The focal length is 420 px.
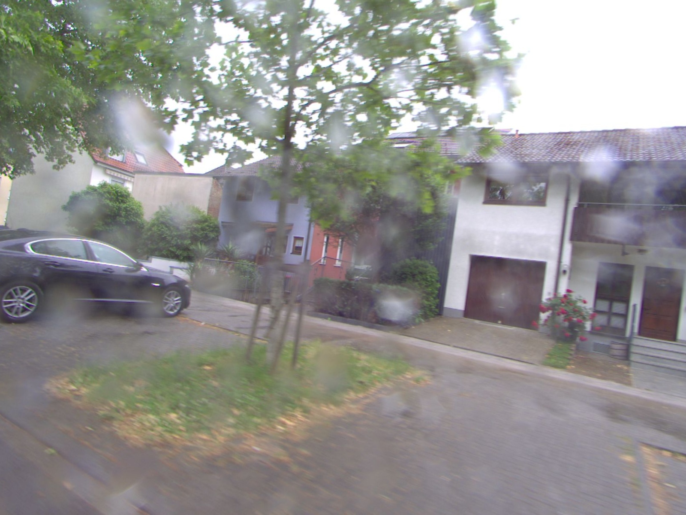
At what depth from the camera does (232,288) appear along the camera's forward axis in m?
17.4

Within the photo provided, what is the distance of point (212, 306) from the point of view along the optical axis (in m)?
12.0

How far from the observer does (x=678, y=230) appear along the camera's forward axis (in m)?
11.4

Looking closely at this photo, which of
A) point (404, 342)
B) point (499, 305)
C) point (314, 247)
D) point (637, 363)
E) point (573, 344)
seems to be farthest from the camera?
point (314, 247)

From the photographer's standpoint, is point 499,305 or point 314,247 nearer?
point 499,305

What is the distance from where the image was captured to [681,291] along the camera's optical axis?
12.4m

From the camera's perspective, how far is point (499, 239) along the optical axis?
14.0m

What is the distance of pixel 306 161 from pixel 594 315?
9.40 meters

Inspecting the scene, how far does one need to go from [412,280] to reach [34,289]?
993 centimetres

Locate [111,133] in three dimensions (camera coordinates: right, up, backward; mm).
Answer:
(-8253, 4243, -15321)

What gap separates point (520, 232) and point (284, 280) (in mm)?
10549

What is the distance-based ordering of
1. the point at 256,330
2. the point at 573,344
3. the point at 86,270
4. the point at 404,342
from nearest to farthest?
the point at 86,270 < the point at 256,330 < the point at 404,342 < the point at 573,344

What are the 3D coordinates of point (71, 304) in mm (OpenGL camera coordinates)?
(-4706, -782, -7397)

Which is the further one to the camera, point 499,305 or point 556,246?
point 499,305

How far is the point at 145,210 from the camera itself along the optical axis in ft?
94.6

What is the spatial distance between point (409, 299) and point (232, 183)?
1589cm

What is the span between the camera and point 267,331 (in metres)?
8.96

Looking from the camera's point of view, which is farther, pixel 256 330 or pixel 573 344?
pixel 573 344

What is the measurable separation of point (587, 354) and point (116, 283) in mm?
12714

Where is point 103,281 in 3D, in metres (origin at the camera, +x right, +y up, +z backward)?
(-4.37, -0.43, -7.77)

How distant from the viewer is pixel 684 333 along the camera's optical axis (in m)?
12.1

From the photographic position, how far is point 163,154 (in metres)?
40.4

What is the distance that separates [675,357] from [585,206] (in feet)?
16.9
